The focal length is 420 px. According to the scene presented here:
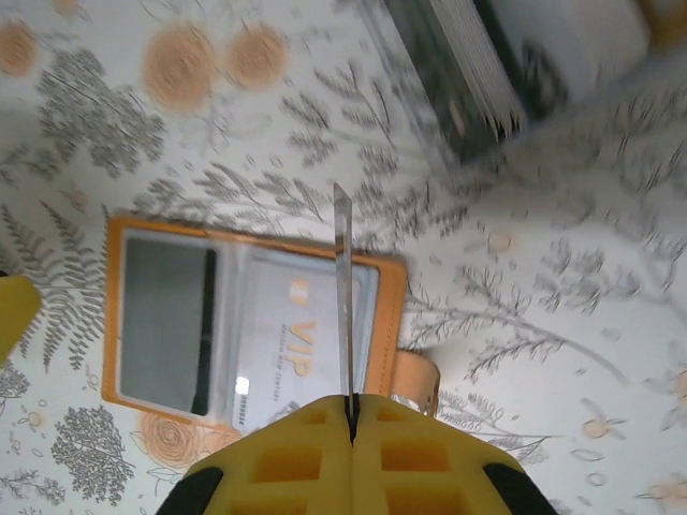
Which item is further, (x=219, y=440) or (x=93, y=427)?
(x=93, y=427)

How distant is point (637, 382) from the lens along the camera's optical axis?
0.170 meters

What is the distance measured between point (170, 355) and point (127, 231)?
6.8cm

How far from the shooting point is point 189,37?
0.664ft

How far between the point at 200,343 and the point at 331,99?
133 mm

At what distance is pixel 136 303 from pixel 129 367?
0.119 feet

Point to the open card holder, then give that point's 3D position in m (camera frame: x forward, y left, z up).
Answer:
(392, 322), at (0.186, -0.020, -0.029)

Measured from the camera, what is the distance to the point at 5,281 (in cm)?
16.5

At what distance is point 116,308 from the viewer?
0.731 feet

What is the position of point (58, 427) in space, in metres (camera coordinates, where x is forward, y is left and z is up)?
(0.254, 0.177, -0.105)

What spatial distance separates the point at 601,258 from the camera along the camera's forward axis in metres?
0.168

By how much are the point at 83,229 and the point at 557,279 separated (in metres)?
0.243

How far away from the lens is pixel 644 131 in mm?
159

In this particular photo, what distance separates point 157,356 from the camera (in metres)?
0.216

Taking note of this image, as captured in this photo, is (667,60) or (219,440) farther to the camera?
(219,440)

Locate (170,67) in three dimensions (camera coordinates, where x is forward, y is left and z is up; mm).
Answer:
(207, 88, 95)

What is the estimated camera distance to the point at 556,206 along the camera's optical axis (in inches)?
6.70

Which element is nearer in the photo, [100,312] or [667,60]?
[667,60]
